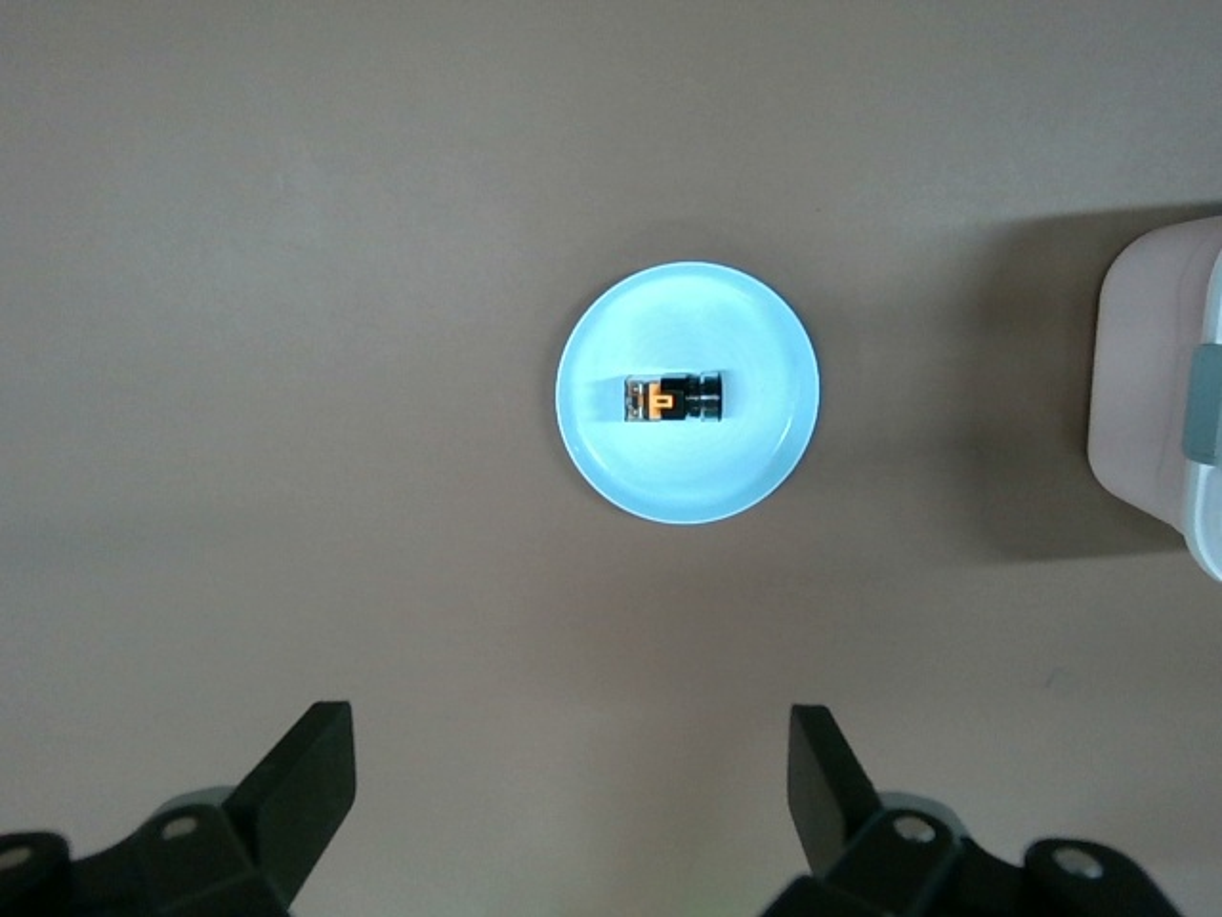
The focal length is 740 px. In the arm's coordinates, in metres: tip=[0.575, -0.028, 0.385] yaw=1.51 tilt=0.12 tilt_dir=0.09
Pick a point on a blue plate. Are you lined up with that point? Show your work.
Blue plate: pixel (611, 459)
Going straight down, the gripper lands at: (593, 444)
Gap right in the picture ≈ 0.014 m
Gap up in the picture ≈ -0.011 m
Picture right, in the arm's axes = (cos(yaw), sin(yaw)) = (cos(1.51), sin(1.51)) = (0.061, 0.998)
Picture up, in the arm's axes = (-sin(yaw), cos(yaw)) = (-0.998, 0.061)
Move = gap right * picture right + gap up * picture up = 0.014 * (0.061, 0.998) + (-0.011) * (-0.998, 0.061) = (0.012, 0.013) m
New position = tip + move = (0.575, -0.028) + (0.012, 0.013) = (0.587, -0.015) m
Distance to move = sqrt(0.012^2 + 0.013^2) = 0.018 m
Lined up (within 0.02 m)? 0.018 < 0.02, so yes
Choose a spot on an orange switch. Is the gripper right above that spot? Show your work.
Orange switch: pixel (674, 398)
Going straight down, the gripper lands at: (593, 444)
Gap right in the picture ≈ 0.057 m
Gap up in the picture ≈ 0.037 m
Picture right, in the arm's axes = (cos(yaw), sin(yaw)) = (cos(1.51), sin(1.51)) = (0.061, 0.998)
Picture up, in the arm's axes = (-sin(yaw), cos(yaw)) = (-0.998, 0.061)
Move = gap right * picture right + gap up * picture up = 0.057 * (0.061, 0.998) + 0.037 * (-0.998, 0.061) = (-0.033, 0.059) m
New position = tip + move = (0.575, -0.028) + (-0.033, 0.059) = (0.542, 0.031) m
Distance to move = sqrt((-0.033)^2 + 0.059^2) = 0.068 m
Lined up (within 0.02 m)? 0.068 >= 0.02, so no
